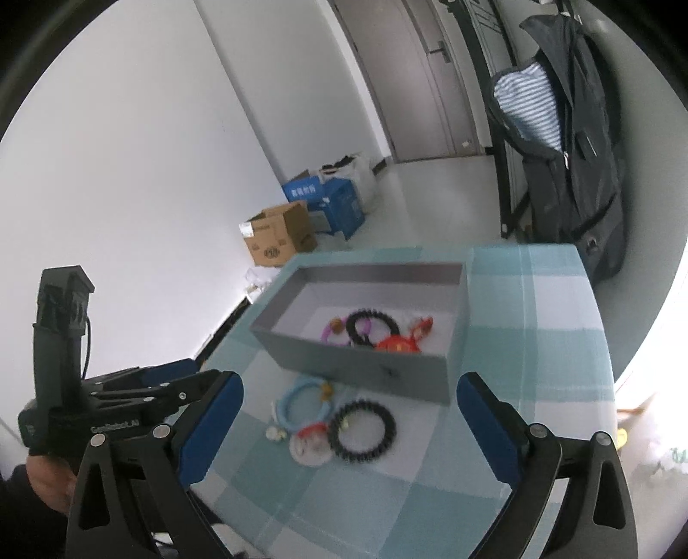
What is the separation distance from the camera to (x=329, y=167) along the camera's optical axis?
1366mm

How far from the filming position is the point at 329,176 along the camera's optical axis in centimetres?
132.3

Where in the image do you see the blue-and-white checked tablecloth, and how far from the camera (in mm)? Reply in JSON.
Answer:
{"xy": [529, 344], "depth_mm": 183}

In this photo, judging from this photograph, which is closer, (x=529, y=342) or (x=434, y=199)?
(x=529, y=342)

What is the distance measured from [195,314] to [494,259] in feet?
3.459

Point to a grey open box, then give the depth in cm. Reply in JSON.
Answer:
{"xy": [370, 366], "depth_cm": 17.9}

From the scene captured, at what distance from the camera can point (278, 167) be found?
124.7 centimetres

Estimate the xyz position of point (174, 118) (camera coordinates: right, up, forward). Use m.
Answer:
(-0.716, 0.724, 0.703)

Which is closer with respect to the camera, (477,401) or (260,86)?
(477,401)

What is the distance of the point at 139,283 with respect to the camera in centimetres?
73.8

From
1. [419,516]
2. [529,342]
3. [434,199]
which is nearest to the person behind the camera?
[419,516]

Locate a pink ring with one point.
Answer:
(328, 332)

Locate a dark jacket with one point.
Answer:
(572,164)

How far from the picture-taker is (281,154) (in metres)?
1.250

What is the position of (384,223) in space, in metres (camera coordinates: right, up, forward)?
(0.182, 0.387, 1.366)

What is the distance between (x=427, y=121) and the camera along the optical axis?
182.7 cm

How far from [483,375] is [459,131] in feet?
7.547

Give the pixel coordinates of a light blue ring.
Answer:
[301,404]

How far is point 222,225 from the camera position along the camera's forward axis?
3.301ft

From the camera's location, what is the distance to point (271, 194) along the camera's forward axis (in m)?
1.204

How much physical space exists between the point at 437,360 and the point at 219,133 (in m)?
1.244

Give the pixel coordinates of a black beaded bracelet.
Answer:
(370,327)

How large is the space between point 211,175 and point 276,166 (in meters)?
0.411
